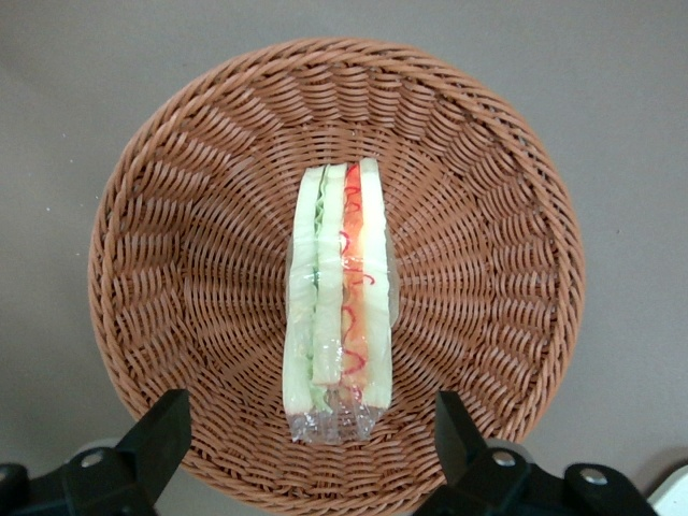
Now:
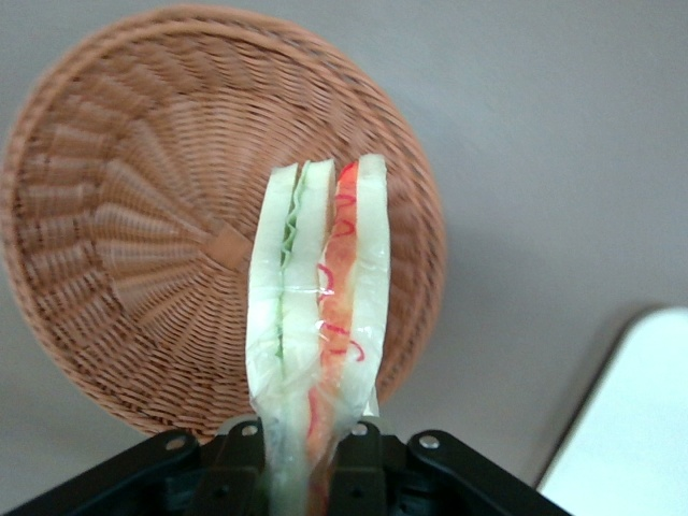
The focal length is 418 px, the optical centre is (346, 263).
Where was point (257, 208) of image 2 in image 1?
hidden
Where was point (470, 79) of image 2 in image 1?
[610, 202]
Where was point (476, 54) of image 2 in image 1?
[623, 182]
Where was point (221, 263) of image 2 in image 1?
hidden
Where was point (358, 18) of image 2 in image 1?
[532, 113]
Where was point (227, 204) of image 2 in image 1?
hidden
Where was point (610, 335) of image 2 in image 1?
[655, 475]
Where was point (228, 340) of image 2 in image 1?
hidden
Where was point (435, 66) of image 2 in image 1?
[585, 180]
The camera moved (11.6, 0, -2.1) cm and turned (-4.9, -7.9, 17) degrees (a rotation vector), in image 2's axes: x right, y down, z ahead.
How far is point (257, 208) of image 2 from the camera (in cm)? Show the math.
In image 1: hidden, so can't triangulate
Depth by eye: about 30.1 cm
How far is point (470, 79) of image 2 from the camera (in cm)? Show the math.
In image 1: (610, 202)
Lens distortion: small
With the camera's turn undone = (610, 202) rotated by (4.9, 7.9, -17) degrees = (666, 63)
Shift in x = 666 - 470 = 196 px
Pixels from centre = 666 - 346 = 320 px
Depth = (focal length * move right - pixels from centre * move ahead) / shift = (418 * 11.6 - 320 * (-2.1)) / 196 = (4848.8 - (-672)) / 196 = 5520.8 / 196 = 28.2 cm
